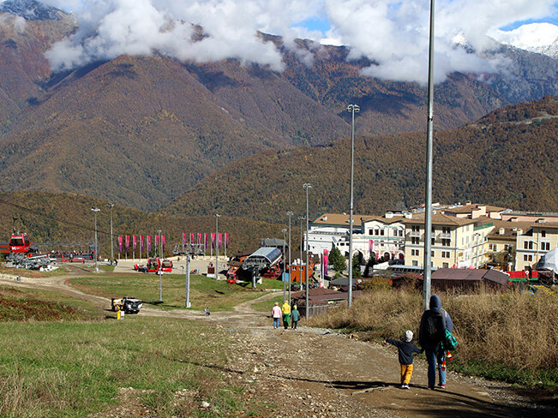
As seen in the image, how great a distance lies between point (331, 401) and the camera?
30.3 feet

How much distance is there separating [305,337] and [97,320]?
11860 mm

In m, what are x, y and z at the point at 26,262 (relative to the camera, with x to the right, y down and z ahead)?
(-31.36, 6.65, 71.22)

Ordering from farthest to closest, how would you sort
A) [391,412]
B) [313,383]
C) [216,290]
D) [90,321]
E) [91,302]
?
1. [216,290]
2. [91,302]
3. [90,321]
4. [313,383]
5. [391,412]

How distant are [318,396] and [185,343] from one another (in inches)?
236

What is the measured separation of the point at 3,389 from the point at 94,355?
146 inches

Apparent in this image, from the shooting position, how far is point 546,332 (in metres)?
11.1

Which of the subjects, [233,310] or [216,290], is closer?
[233,310]

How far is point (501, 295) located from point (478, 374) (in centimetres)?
390

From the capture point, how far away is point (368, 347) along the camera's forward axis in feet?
48.0

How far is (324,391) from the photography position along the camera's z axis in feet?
32.4

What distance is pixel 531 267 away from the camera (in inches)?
2465

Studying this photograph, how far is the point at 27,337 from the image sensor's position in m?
15.4

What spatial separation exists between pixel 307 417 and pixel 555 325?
227 inches

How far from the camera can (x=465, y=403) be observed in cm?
903

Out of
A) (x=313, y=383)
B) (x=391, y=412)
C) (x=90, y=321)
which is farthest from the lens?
(x=90, y=321)

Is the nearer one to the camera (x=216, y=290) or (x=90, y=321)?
(x=90, y=321)

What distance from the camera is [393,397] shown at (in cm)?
938

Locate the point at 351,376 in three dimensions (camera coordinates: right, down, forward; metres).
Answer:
(1.42, 3.26, 11.06)

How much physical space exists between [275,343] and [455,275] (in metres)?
19.9

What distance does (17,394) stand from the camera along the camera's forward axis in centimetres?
769

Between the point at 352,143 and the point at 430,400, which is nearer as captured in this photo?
the point at 430,400

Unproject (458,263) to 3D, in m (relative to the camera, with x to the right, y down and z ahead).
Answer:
(23.14, 7.03, 73.31)
